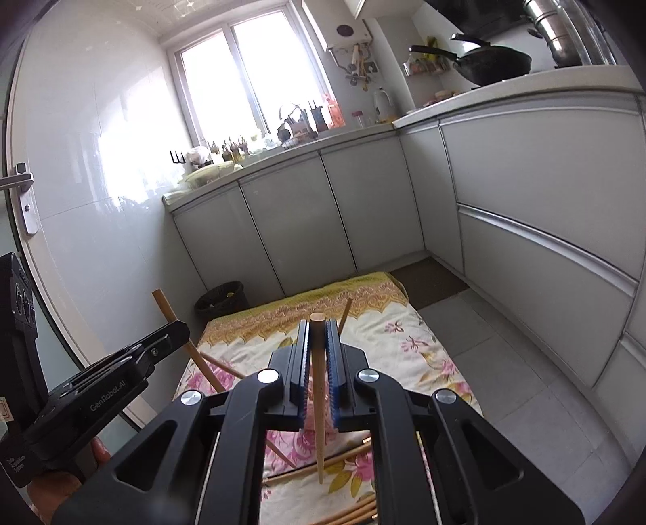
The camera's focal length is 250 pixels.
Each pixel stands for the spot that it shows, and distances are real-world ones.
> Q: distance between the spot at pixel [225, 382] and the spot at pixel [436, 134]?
around 40.4in
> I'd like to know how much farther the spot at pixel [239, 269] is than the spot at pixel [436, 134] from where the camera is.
around 19.6in
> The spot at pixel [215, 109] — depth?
around 59.1in
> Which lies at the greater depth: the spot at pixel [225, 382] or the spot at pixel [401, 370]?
the spot at pixel [225, 382]
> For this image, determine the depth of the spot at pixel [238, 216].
around 45.1in
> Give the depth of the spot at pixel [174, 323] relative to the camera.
around 6.2in
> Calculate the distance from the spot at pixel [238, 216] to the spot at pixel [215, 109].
around 42.9in
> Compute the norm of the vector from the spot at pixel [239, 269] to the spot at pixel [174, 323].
around 44.5in
